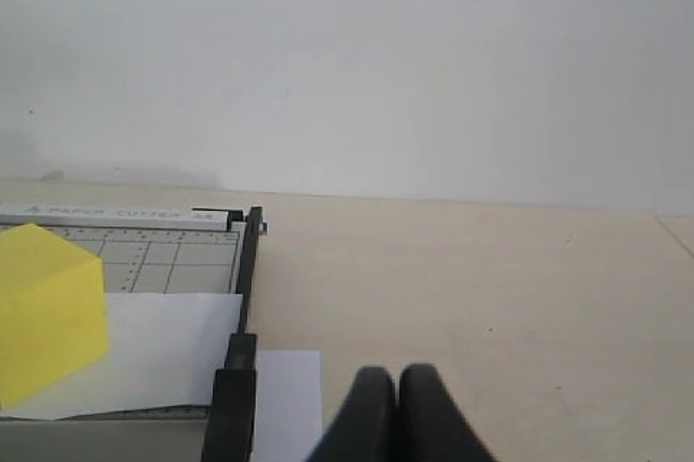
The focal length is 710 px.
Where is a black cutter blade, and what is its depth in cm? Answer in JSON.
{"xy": [227, 429], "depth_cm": 31.6}
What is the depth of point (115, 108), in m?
0.640
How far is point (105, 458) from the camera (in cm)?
35.9
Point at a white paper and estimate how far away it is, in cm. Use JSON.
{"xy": [161, 350], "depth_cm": 39.9}
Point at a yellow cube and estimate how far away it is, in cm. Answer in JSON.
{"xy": [25, 312], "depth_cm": 34.2}
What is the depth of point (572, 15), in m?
0.627
